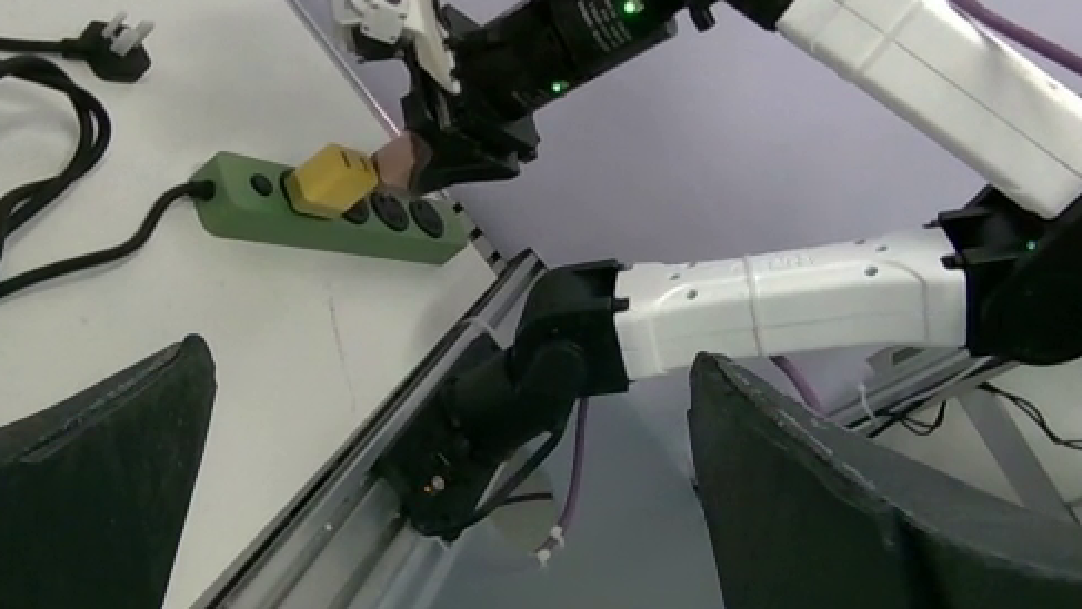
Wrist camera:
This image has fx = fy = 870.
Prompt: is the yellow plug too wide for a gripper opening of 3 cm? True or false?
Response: true

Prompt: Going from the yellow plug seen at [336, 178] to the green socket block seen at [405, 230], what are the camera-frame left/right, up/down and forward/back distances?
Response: right: 3.3 cm, down: 2.8 cm, forward: 11.4 cm

